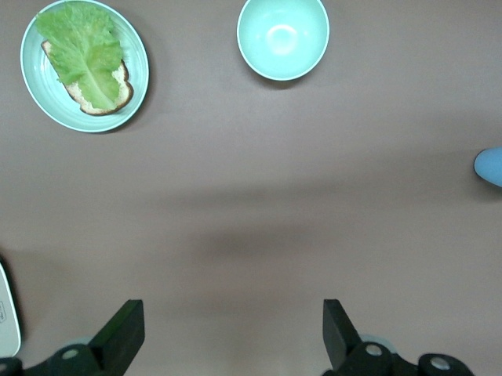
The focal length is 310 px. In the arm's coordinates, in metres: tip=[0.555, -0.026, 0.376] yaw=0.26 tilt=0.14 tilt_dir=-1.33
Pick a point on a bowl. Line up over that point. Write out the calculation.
Bowl: pixel (283, 34)
Going straight down, the gripper lands at: (248, 177)
Gap right in the image: about 0.062 m
Gap up in the image: about 0.231 m
Image right, in the arm's axes = (cos(yaw), sin(yaw)) = (cos(0.26), sin(0.26)) = (0.966, 0.257)
Image up, in the arm's axes = (-sin(yaw), cos(yaw)) = (-0.257, 0.966)
Move = gap right * image right + gap up * image up = 0.062 * (0.966, 0.257) + 0.231 * (-0.257, 0.966) = (0.001, 0.239) m
Target = tip + move = (0.555, -0.026) + (0.001, 0.239) = (0.556, 0.213) m
Length of the move = sqrt(0.001^2 + 0.239^2) = 0.239 m
Lined up before the move (within 0.02 m)? 0.239 >= 0.02, so no
